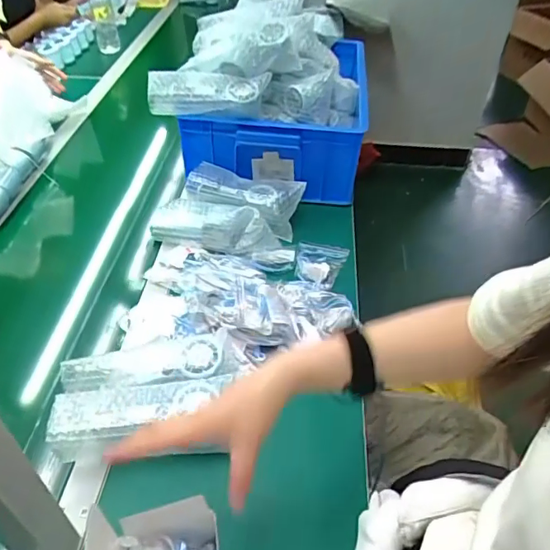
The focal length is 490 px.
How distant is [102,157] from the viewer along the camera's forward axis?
1157mm

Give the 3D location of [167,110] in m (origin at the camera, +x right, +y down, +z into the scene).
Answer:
(-0.185, -0.283, 0.844)

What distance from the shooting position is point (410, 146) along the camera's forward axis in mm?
2212

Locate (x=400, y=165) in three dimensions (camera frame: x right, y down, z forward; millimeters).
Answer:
(554, -485, 2180)

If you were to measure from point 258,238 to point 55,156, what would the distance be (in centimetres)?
59.8

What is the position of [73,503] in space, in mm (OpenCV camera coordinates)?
(-221, 250, 540)

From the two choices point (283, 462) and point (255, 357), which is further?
point (255, 357)

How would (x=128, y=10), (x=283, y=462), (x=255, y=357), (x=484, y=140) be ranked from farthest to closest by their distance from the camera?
(x=484, y=140) → (x=128, y=10) → (x=255, y=357) → (x=283, y=462)

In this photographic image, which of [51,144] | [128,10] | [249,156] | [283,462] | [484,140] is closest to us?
[283,462]

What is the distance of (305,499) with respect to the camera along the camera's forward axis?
0.52 m

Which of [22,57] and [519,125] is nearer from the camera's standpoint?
[22,57]

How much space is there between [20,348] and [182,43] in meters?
1.20

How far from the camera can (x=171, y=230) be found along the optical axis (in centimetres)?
83.6

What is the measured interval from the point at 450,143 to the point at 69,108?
1.70m

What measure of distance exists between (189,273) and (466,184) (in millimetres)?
1806

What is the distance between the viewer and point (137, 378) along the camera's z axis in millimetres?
575

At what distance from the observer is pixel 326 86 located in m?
0.87

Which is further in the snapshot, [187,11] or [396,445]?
[187,11]

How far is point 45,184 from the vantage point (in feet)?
3.33

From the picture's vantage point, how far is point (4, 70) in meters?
1.02

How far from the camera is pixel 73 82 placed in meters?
1.27

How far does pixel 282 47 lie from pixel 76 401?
2.159ft

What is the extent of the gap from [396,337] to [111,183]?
2.996ft
